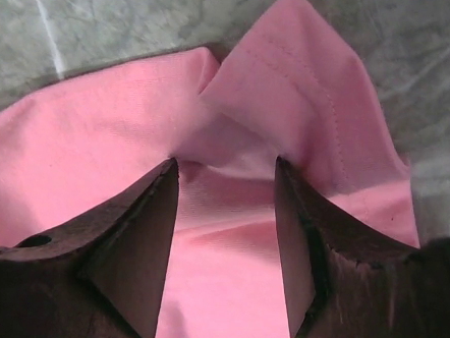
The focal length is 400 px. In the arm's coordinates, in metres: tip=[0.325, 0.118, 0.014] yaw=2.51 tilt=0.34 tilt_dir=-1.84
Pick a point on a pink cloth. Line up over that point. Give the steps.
Pink cloth: pixel (297, 82)
Going straight down, the gripper lands at: (226, 165)
Offset right in the image: about 0.024 m
Offset up in the image: about 0.036 m
Image right, in the arm's axes = (cos(yaw), sin(yaw)) = (cos(2.51), sin(2.51)) = (-0.807, 0.590)
Image up, in the arm's axes = (-sin(yaw), cos(yaw)) = (-0.590, -0.807)
Move = offset right * image right + offset up * image up = 0.024 * (-0.807, 0.590) + 0.036 * (-0.590, -0.807) = (-0.041, -0.015) m
New position = tip + move = (0.325, 0.118) + (-0.041, -0.015) = (0.284, 0.103) m
Length of the move = sqrt((-0.041)^2 + (-0.015)^2) = 0.044 m
Lined up to begin with (within 0.02 m)? 0.044 >= 0.02, so no
